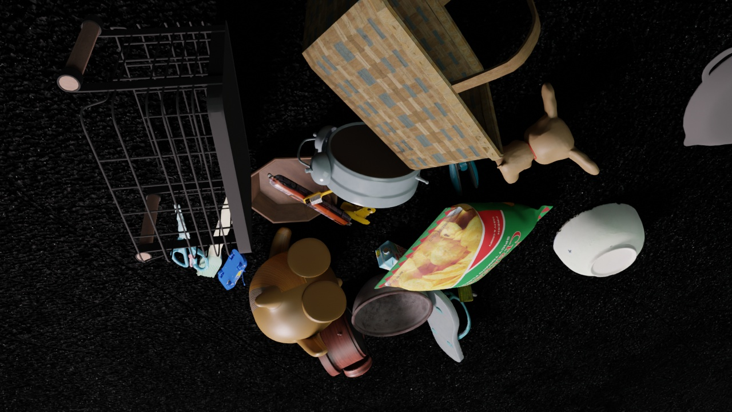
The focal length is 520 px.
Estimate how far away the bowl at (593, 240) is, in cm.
91.9
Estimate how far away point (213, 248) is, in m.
0.77
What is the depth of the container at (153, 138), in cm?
55.3
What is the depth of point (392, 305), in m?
0.91
